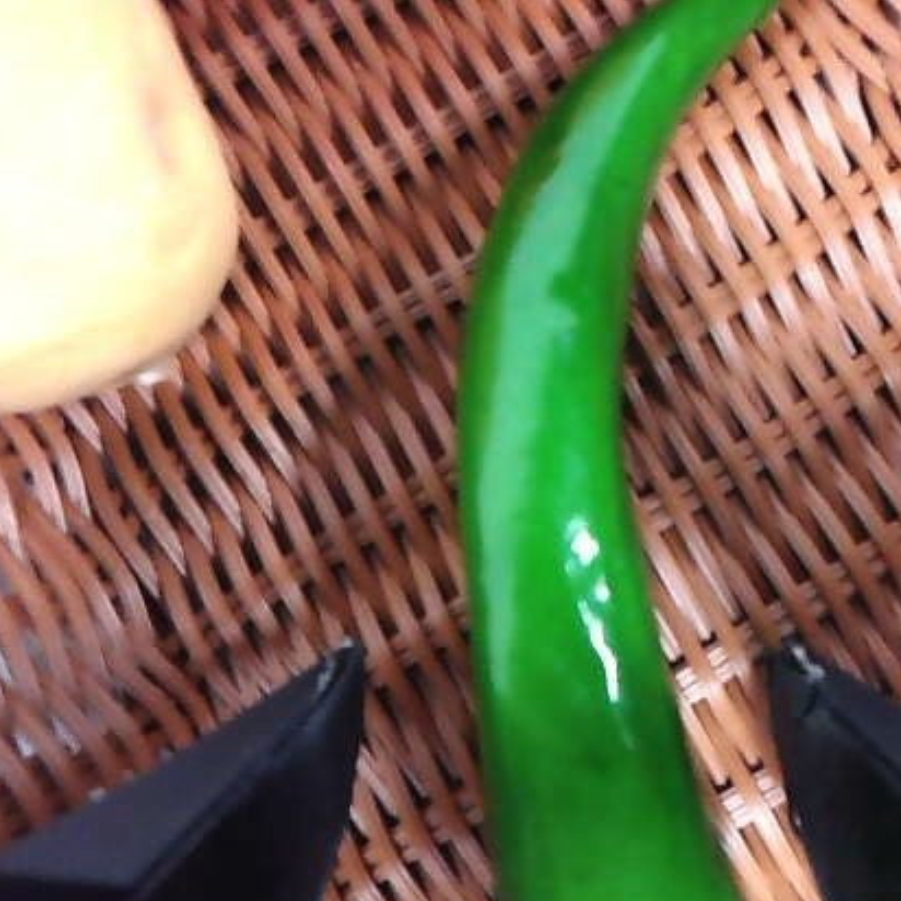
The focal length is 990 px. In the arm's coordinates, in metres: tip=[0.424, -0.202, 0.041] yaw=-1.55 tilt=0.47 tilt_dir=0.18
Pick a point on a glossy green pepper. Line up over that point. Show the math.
Glossy green pepper: at (563, 536)
Spot straight below the gripper: (569, 674)
Offset right in the image ≈ 0.000 m
Offset up in the image ≈ 0.018 m
Image right, in the arm's axes = (cos(yaw), sin(yaw)) = (cos(-1.55), sin(-1.55)) = (0.021, -1.000)
Image up, in the arm's axes = (-sin(yaw), cos(yaw)) = (1.000, 0.021)
Move = offset right × image right + offset up × image up = 0.000 × (0.021, -1.000) + 0.018 × (1.000, 0.021) = (0.018, 0.000) m
Goal = tip + move = (0.424, -0.202) + (0.018, 0.000) = (0.442, -0.202) m
Distance to move = √(0.018² + 0.000²) = 0.018 m
Lined up already (within 0.02 m)? 0.018 < 0.02, so yes
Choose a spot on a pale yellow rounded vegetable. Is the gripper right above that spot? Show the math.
Pale yellow rounded vegetable: at (20, 178)
Spot straight below the gripper: (569, 674)
Offset right in the image ≈ -0.055 m
Offset up in the image ≈ 0.055 m
Image right, in the arm's axes = (cos(yaw), sin(yaw)) = (cos(-1.55), sin(-1.55)) = (0.021, -1.000)
Image up, in the arm's axes = (-sin(yaw), cos(yaw)) = (1.000, 0.021)
Move = offset right × image right + offset up × image up = -0.055 × (0.021, -1.000) + 0.055 × (1.000, 0.021) = (0.054, 0.056) m
Goal = tip + move = (0.424, -0.202) + (0.054, 0.056) = (0.478, -0.146) m
Distance to move = √(0.054² + 0.056²) = 0.078 m
Lined up (within 0.02 m)? 0.078 ≥ 0.02, so no
